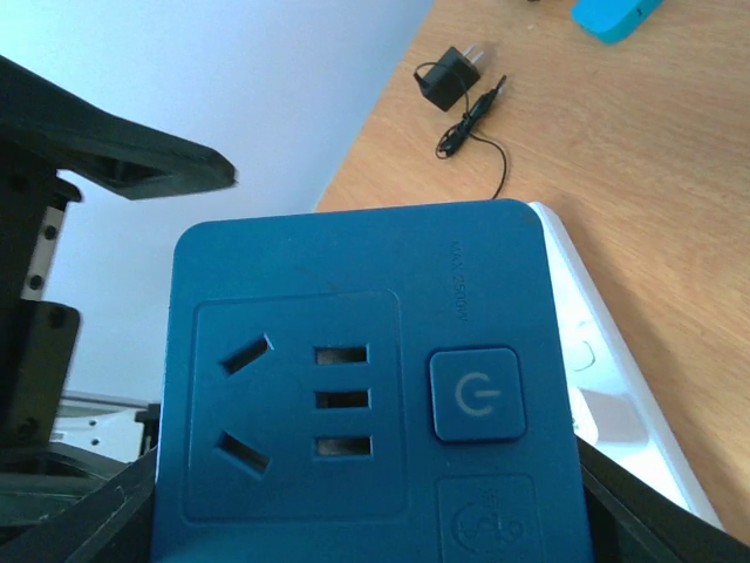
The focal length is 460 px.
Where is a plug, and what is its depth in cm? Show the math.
Position in the image: (454, 73)
Edge pixels: (440, 60), (468, 88)
Size in pixels = √((468 - 440)² + (88 - 60)²) = 40 px
True size ≈ 3.8 cm
Depth = focal length · true size / size in pixels = 460 · 3.8 / 40 = 43.7 cm
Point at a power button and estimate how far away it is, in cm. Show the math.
Position in the image: (477, 399)
Edge pixels: (474, 349), (480, 440)
Size in pixels = √((480 - 474)² + (440 - 349)²) = 91 px
True size ≈ 1.2 cm
Depth = focal length · true size / size in pixels = 460 · 1.2 / 91 = 6.1 cm
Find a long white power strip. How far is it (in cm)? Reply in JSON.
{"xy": [618, 416], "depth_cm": 21.5}
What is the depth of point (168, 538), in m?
0.062
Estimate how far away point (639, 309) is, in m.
0.272
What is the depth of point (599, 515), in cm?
6.4
